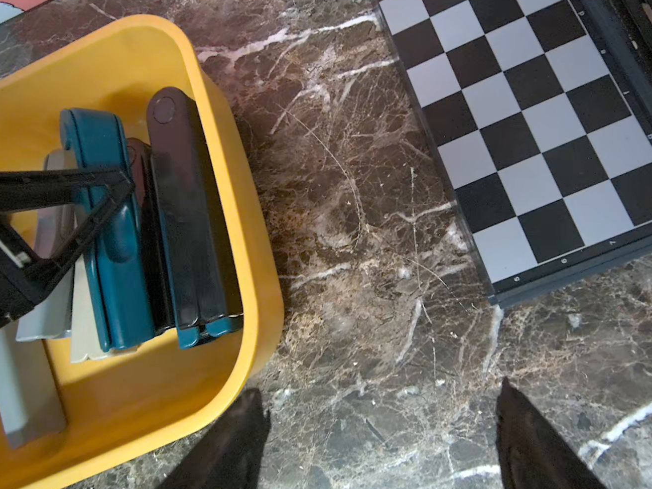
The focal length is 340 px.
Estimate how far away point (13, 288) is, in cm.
15.3
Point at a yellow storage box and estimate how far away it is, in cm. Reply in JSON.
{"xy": [144, 398], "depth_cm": 24.8}
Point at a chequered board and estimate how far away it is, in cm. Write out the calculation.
Position in the image: (559, 176)
Edge pixels: (427, 130), (603, 57)
Apparent size = √((603 − 427)² + (130 − 57)²) = 191 px
True size ≈ 11.4 cm
Depth = focal length × true size / apparent size = 340 × 11.4 / 191 = 20.3 cm
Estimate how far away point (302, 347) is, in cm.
24.1
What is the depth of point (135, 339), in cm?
20.1
